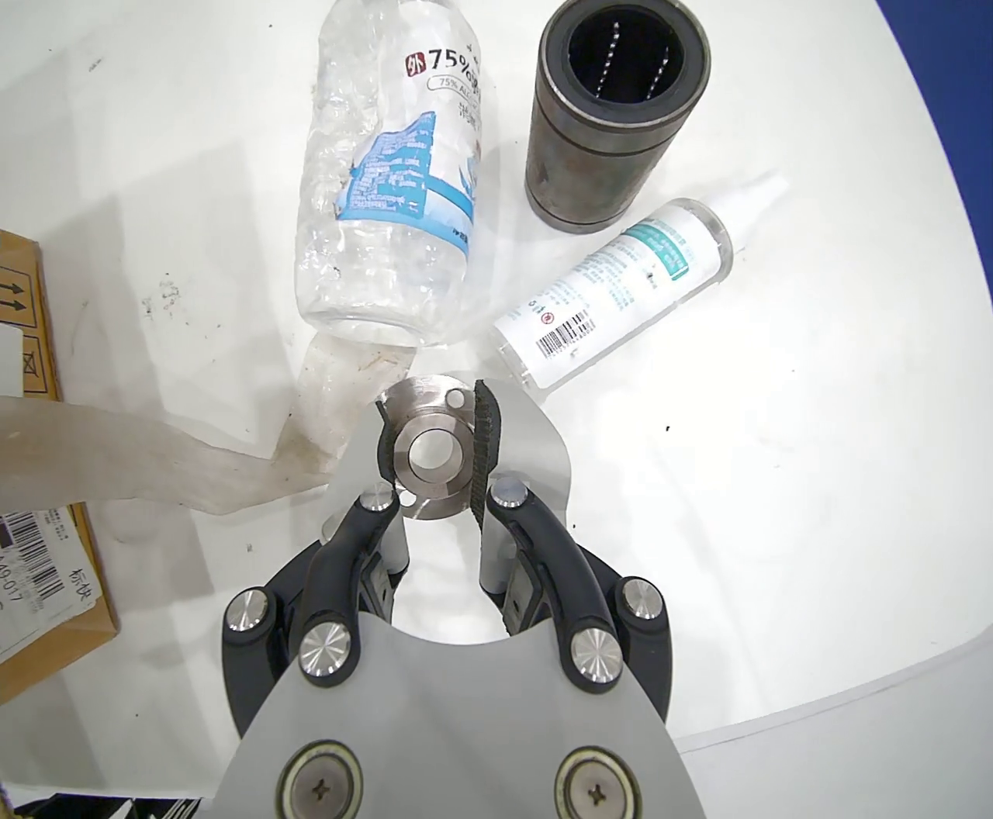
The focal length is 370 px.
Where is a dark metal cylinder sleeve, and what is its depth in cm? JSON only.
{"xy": [613, 116], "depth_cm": 10.3}
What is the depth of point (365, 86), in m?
0.142
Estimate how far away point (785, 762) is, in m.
0.166
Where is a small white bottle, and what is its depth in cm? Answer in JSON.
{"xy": [621, 296], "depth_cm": 13.5}
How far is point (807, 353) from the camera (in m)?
0.165
